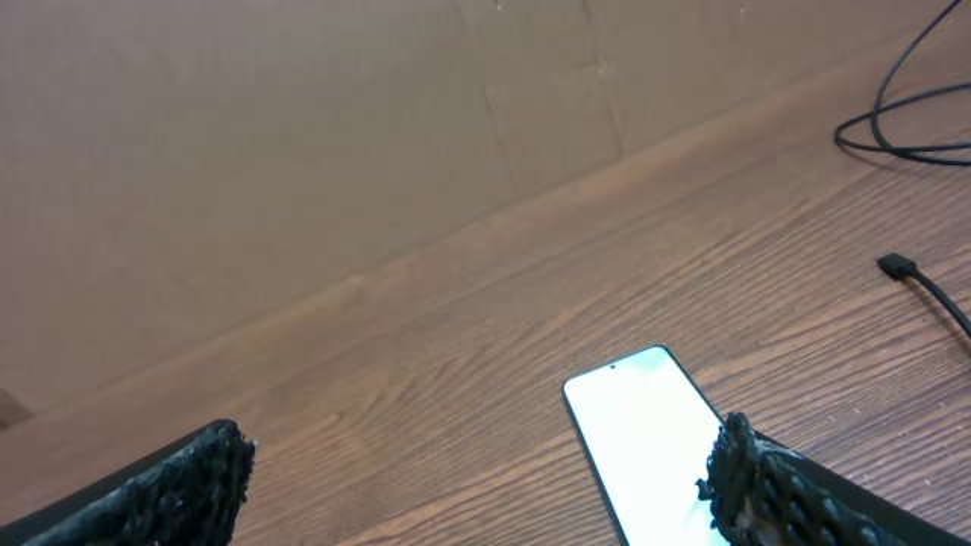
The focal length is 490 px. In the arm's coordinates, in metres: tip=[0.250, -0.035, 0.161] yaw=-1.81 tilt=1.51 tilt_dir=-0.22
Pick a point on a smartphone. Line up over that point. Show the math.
Smartphone: at (645, 417)
Where the gripper would land: below the picture
Error right in the picture: about 0.045 m
Error up in the picture: about 0.147 m
Picture right, in the arm's axes = (cos(yaw), sin(yaw)) = (cos(-1.81), sin(-1.81)) = (-0.237, -0.972)
Picture up, in the arm's axes = (-sin(yaw), cos(yaw)) = (0.972, -0.237)
Move = error right * picture right + error up * picture up = 0.045 * (-0.237, -0.972) + 0.147 * (0.972, -0.237) = (0.132, -0.079) m
Goal = tip + move = (0.250, -0.035) + (0.132, -0.079) = (0.382, -0.114) m
Distance to move = sqrt(0.132^2 + (-0.079)^2) = 0.154 m
Lined up before the move (within 0.02 m)? 0.154 >= 0.02, so no
